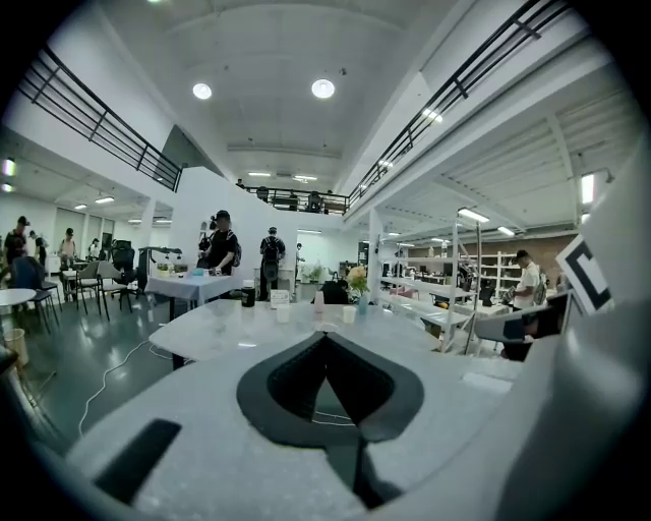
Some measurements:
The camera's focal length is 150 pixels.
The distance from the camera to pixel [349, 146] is 5.4 m.
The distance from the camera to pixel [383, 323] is 0.8 m.
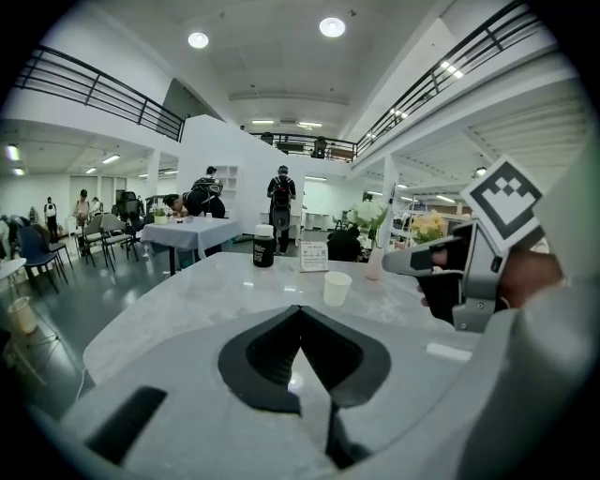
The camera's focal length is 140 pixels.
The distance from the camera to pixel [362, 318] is 0.3 m.
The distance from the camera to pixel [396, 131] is 2.1 m.
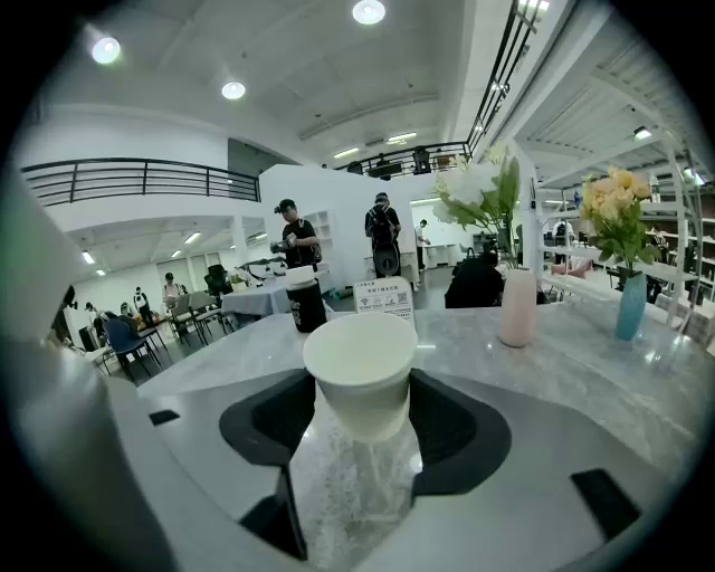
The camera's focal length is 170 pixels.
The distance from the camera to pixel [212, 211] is 2.9 m.
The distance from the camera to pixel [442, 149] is 3.7 m.
